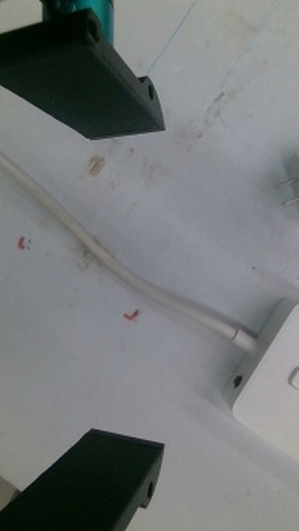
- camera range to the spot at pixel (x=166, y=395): 0.237 m
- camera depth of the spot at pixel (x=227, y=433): 0.234 m
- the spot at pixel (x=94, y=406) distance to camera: 0.239 m
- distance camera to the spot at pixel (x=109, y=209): 0.244 m
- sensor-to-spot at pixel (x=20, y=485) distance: 0.240 m
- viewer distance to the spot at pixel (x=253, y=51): 0.244 m
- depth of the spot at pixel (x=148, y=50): 0.248 m
